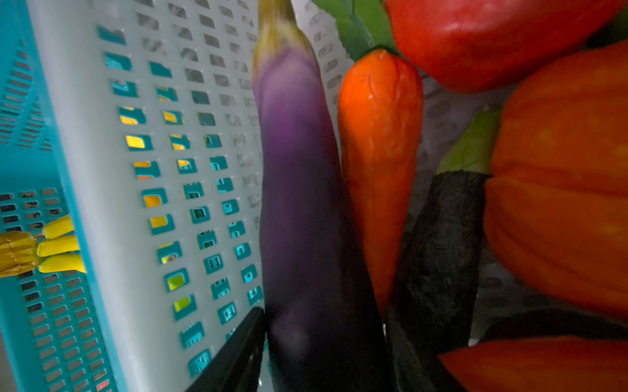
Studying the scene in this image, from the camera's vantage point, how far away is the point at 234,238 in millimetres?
104

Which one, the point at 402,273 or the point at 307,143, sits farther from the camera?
the point at 402,273

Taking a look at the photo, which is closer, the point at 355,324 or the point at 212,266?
the point at 355,324

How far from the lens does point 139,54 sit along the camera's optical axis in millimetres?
91

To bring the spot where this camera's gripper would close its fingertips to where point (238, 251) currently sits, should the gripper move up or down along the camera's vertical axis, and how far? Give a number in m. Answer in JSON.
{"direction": "up", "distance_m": 0.024}

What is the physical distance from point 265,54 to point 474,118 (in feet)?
0.307

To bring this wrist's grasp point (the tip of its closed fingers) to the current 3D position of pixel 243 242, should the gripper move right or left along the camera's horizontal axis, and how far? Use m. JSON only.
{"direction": "left", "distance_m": 0.037}

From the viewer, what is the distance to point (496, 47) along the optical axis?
6.2 centimetres

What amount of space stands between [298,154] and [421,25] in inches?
2.18

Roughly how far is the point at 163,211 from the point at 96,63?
5.6cm

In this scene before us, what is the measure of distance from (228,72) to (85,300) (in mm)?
290

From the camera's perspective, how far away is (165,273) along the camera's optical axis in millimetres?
82

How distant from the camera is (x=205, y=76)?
0.360ft

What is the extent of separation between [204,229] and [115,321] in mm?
39

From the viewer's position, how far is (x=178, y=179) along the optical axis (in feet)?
0.303

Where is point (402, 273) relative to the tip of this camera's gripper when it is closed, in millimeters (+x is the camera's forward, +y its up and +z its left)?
(9, 15, -39)

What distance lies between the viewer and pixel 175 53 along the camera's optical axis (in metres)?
0.102

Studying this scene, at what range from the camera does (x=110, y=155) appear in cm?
7.9

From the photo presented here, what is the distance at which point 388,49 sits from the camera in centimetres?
9.4

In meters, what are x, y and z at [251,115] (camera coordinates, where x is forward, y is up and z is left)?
(0.124, 0.041, 0.040)

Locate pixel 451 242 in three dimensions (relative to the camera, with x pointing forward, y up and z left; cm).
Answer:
(9.0, -1.9, -5.3)

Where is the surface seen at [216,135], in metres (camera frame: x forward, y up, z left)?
(0.108, 0.026, 0.051)

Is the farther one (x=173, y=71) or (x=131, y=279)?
(x=173, y=71)

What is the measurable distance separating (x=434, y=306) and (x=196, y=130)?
0.126 metres

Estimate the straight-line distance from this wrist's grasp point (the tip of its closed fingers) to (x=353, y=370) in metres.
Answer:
0.028
